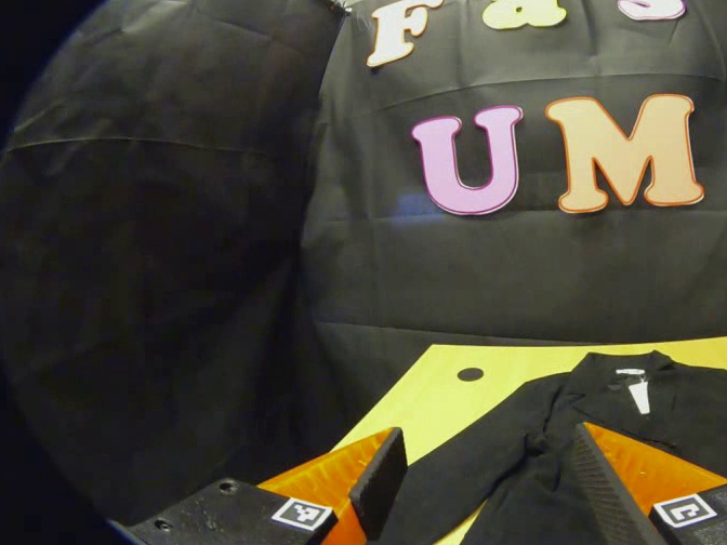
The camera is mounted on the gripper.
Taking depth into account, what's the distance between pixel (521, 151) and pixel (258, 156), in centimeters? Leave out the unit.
65.5
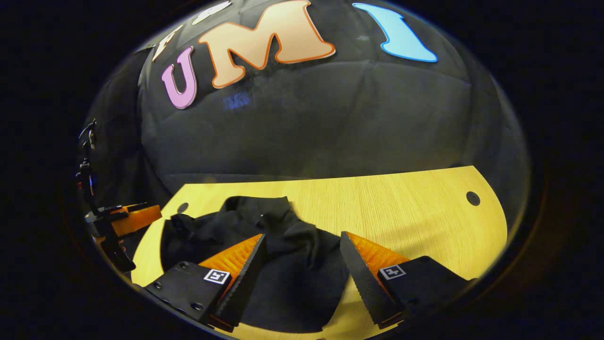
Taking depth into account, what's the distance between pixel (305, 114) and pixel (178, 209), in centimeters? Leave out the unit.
51.0
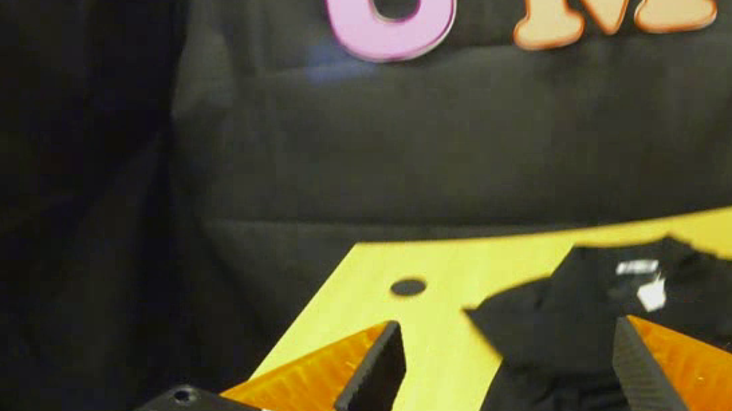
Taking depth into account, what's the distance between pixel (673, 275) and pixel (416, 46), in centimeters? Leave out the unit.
53.7
